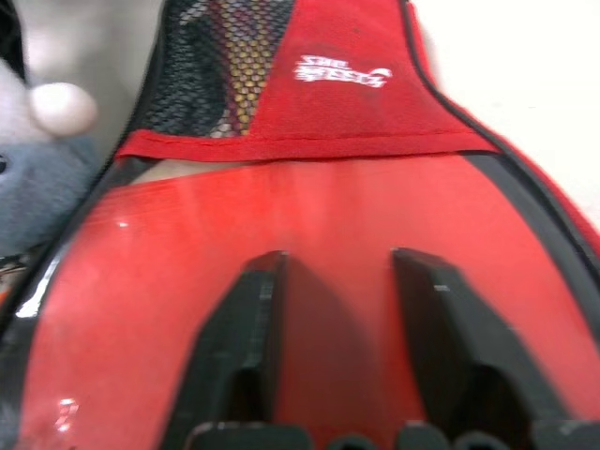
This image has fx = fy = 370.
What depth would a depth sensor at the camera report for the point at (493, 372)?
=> 6.1 cm.
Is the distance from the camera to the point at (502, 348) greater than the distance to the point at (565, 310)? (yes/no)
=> No.
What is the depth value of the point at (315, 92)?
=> 13.1 cm.
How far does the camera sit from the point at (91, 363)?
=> 9.2 cm.
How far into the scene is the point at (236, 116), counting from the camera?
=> 12.7 cm.
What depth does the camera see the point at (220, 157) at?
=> 12.0 cm.
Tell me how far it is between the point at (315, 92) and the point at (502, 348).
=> 10.0 cm.
